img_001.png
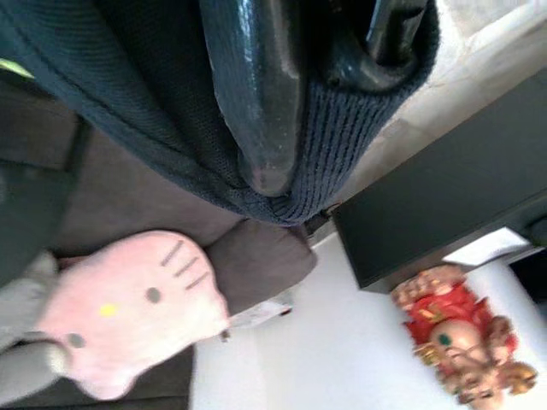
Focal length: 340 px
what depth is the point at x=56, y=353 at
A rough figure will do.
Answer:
67 centimetres
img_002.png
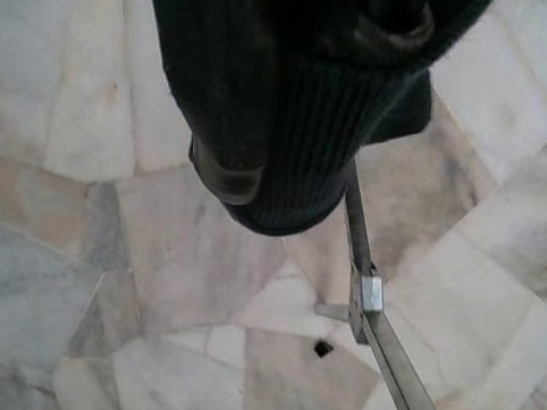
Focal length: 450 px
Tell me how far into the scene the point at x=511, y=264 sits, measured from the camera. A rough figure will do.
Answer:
81 centimetres
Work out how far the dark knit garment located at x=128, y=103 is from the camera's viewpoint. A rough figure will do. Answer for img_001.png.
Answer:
7 centimetres
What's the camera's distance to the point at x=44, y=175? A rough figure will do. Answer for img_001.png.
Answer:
38 centimetres
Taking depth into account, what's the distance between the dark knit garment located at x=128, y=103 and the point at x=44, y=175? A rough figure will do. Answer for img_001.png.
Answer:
39 centimetres
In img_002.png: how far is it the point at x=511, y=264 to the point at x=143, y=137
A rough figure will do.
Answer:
66 centimetres
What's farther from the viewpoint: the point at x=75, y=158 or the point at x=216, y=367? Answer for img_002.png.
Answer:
the point at x=216, y=367
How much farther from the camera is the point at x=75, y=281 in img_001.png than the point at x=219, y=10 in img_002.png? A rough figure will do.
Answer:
59 centimetres
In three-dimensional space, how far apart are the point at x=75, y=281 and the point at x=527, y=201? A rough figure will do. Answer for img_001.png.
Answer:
108 centimetres
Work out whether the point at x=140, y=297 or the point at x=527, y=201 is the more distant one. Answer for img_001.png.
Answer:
the point at x=527, y=201
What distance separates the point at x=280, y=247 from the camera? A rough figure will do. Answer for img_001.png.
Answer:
85 centimetres
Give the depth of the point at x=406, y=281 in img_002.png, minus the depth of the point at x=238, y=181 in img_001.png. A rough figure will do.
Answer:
71 centimetres
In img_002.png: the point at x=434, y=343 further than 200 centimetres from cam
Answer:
no
